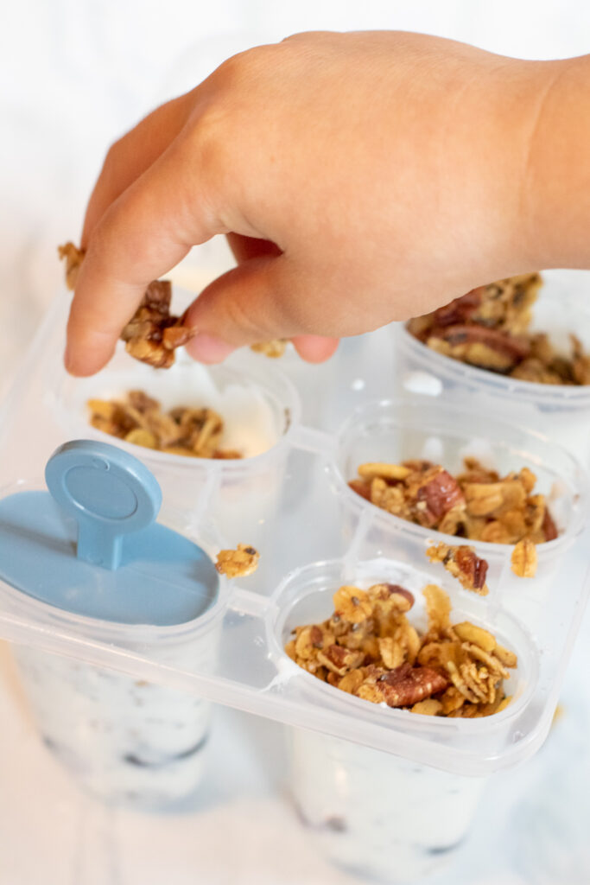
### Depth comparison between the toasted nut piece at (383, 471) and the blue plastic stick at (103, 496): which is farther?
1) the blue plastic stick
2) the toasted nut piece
2)

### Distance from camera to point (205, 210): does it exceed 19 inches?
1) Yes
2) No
2)

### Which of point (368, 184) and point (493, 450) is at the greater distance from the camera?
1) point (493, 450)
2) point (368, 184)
1)

